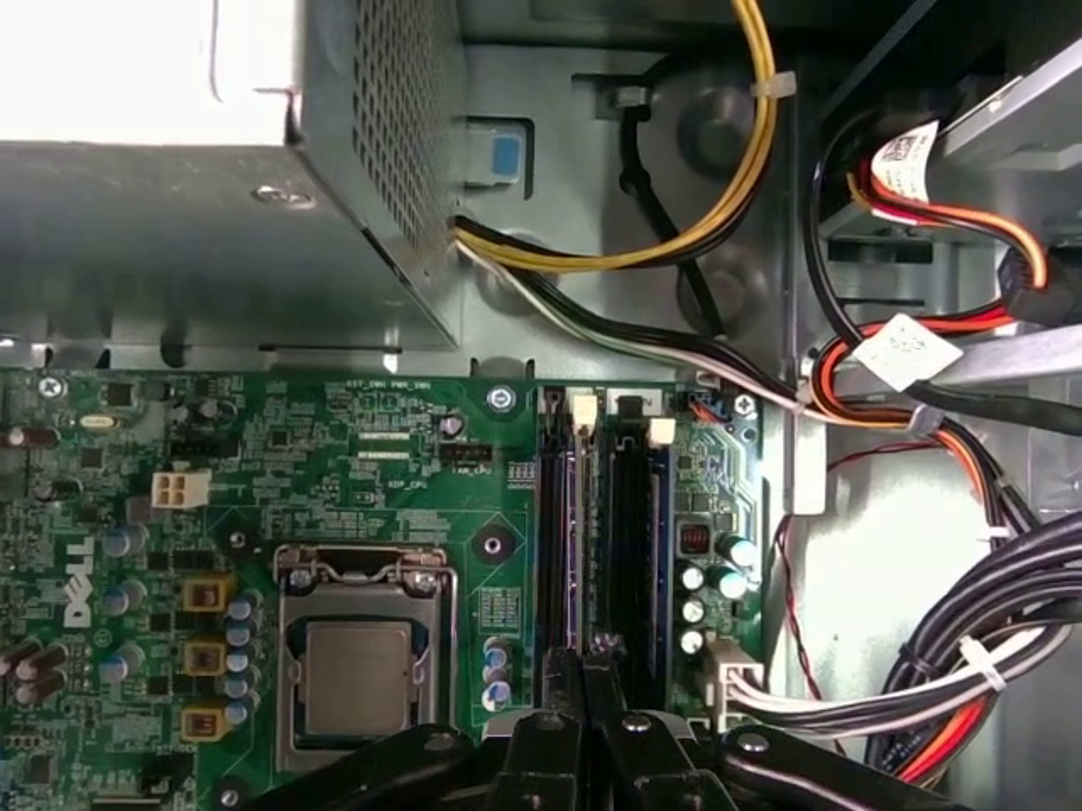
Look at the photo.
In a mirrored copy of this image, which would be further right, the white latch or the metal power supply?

the metal power supply

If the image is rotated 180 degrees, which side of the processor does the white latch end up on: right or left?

left

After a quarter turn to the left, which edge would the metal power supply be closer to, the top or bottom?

bottom

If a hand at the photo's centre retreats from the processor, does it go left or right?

right

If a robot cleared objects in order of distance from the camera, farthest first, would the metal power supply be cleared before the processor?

no

